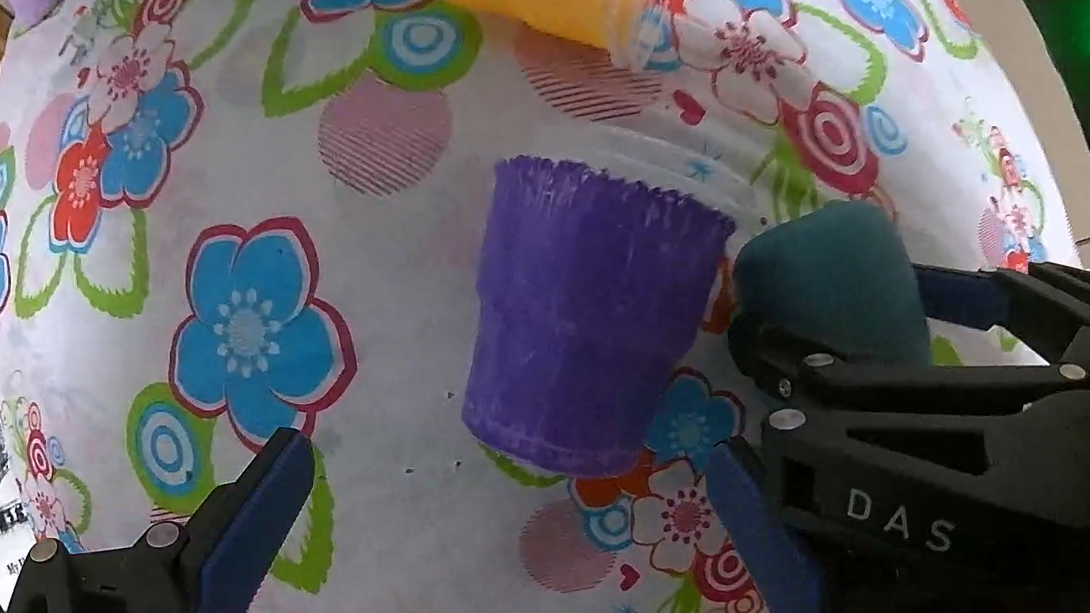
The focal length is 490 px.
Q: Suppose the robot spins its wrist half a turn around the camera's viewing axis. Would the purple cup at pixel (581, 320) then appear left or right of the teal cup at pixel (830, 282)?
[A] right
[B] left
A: [A] right
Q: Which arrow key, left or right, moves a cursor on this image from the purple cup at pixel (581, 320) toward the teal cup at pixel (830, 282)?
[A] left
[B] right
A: [B] right
